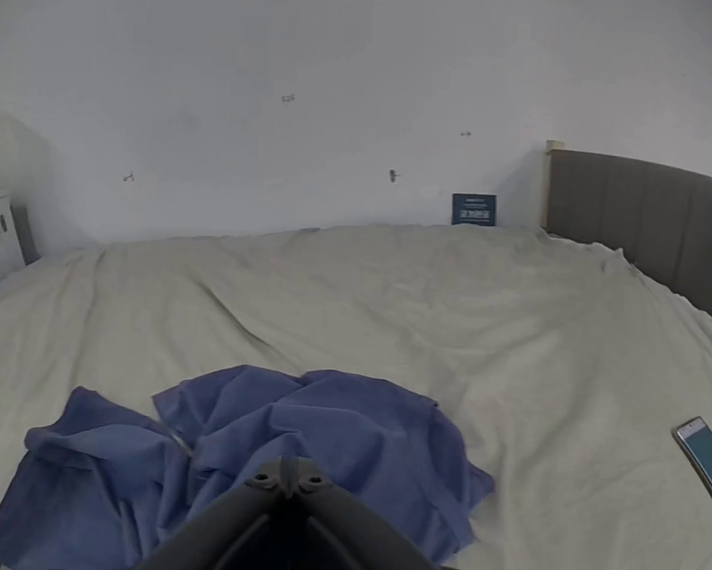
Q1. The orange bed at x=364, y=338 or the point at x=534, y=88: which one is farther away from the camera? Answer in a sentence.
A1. I can't see the orange bed here.

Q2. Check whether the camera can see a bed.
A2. yes

